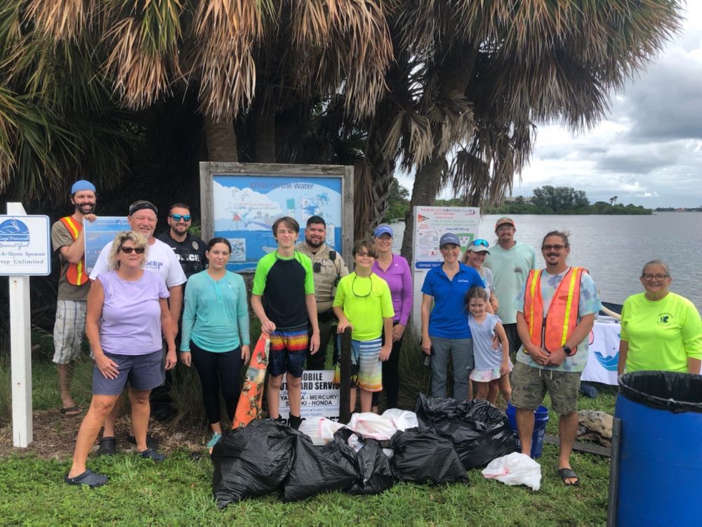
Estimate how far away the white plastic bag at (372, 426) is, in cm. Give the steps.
Opposite edges: (350, 418), (395, 433)
Physical size ≈ 35.4 cm
Size in the image = sqrt((395 - 350)^2 + (433 - 418)^2) = 47 px
Focal length ≈ 500 px
Depth = focal length * physical size / size in the image = 500 * 35.4 / 47 = 376.6 cm
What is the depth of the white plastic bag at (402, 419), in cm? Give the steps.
Opposite edges: (382, 415), (418, 422)
Physical size ≈ 29.2 cm
Size in the image = sqrt((418 - 382)^2 + (422 - 415)^2) = 37 px
Depth = focal length * physical size / size in the image = 500 * 29.2 / 37 = 394.6 cm
